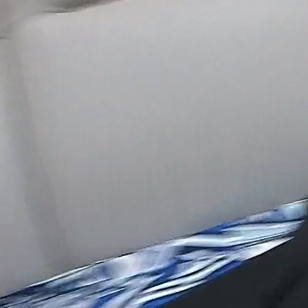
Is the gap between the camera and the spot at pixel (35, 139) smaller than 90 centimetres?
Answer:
Yep
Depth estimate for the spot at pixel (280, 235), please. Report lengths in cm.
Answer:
Roughly 33.9 centimetres
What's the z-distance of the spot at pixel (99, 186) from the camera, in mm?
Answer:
Roughly 357 millimetres
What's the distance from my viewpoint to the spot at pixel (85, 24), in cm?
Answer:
Roughly 37.3 centimetres
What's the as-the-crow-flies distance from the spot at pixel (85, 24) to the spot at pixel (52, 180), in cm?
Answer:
Roughly 13.8 centimetres
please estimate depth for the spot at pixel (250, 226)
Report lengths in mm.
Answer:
Roughly 363 millimetres
